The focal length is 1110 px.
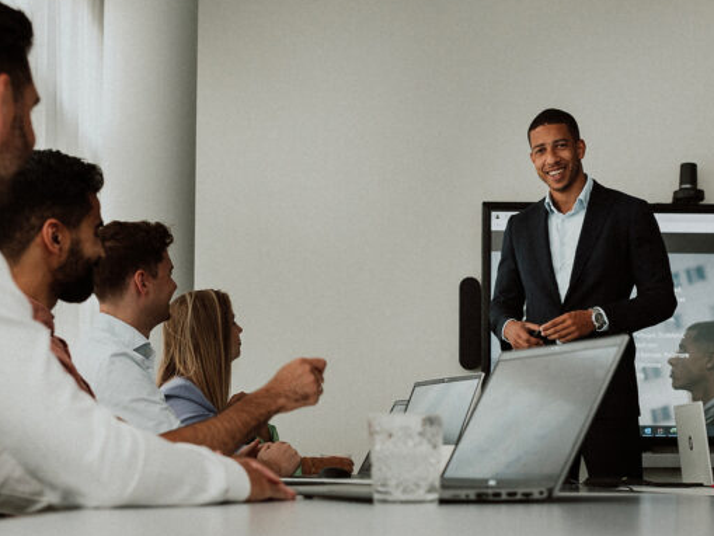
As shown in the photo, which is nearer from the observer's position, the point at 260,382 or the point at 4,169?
the point at 4,169

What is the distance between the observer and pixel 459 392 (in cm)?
261

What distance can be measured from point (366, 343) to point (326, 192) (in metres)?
0.73

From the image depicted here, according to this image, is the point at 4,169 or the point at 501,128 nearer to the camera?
the point at 4,169

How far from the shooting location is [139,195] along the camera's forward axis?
171 inches

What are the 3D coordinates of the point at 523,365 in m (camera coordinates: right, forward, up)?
(0.24, 1.57, -0.14)

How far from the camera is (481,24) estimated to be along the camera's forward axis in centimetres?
530

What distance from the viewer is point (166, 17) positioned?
4.45 meters

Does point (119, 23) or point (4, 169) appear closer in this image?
point (4, 169)

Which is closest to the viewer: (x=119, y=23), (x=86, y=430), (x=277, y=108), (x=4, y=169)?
(x=86, y=430)

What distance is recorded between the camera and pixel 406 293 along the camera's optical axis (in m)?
5.14

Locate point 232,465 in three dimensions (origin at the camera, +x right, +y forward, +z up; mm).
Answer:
(-145, 1273, -228)

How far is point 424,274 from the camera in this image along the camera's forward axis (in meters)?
5.14

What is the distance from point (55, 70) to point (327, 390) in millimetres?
1874

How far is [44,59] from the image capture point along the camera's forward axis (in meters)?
4.11

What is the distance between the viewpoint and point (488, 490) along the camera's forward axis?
1342mm

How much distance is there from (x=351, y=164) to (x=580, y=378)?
153 inches

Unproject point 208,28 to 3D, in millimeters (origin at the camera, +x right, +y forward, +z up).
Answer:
(-705, 5270, 1132)

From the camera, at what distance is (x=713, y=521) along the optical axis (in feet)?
3.63

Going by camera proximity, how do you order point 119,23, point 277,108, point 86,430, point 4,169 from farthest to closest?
point 277,108 > point 119,23 > point 4,169 > point 86,430

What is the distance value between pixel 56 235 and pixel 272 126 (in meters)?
3.17

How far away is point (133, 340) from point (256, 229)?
2486 mm

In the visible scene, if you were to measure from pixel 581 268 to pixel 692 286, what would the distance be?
164 cm
